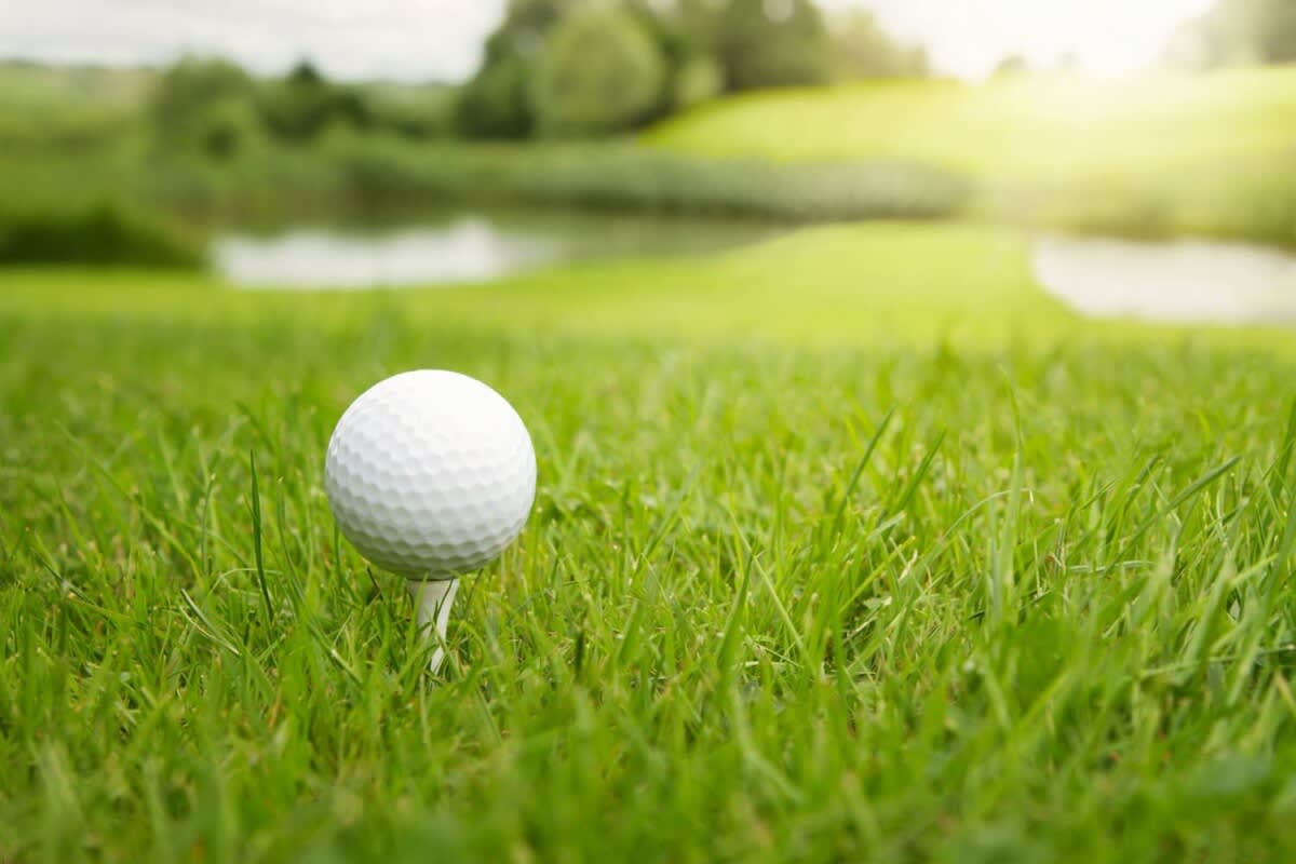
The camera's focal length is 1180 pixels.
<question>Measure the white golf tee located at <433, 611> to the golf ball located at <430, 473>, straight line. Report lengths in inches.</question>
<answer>1.1</answer>
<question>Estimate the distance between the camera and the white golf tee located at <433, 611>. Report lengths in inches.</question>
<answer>9.5</answer>
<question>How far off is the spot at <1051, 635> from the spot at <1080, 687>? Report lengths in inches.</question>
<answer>0.4</answer>
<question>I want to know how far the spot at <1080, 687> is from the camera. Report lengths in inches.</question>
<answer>9.0</answer>
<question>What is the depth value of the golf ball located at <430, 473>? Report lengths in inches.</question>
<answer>9.4</answer>
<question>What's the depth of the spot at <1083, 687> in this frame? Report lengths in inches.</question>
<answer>9.0</answer>
